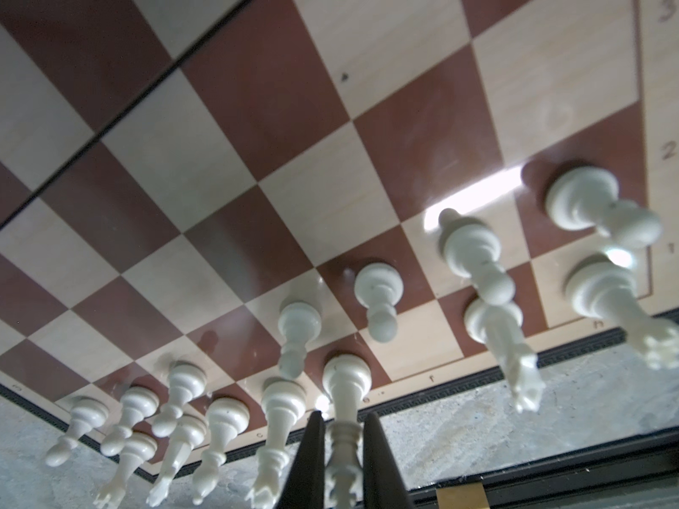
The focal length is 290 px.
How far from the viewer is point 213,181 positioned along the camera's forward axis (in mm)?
83

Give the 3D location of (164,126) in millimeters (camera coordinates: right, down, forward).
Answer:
(-47, -32, 77)

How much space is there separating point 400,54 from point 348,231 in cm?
4.4

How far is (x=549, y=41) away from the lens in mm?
65

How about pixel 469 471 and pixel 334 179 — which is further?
pixel 469 471

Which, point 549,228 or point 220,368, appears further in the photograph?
point 220,368

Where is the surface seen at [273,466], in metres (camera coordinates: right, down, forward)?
(-0.024, 0.072, 0.102)

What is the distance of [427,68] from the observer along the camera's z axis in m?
0.07

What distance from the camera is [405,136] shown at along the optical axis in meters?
0.08

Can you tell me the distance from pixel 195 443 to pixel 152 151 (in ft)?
0.42

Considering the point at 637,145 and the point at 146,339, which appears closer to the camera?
the point at 637,145

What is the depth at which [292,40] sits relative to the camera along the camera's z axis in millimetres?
67

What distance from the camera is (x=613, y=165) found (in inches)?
3.00

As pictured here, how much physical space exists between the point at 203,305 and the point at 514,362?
10.3 centimetres

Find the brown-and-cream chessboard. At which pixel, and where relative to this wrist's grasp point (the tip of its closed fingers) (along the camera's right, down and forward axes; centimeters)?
[247, 132], offset (-2.4, -8.3, -1.6)

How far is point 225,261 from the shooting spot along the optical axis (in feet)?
0.32

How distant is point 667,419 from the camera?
0.484 feet

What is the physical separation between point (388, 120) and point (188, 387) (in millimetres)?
122
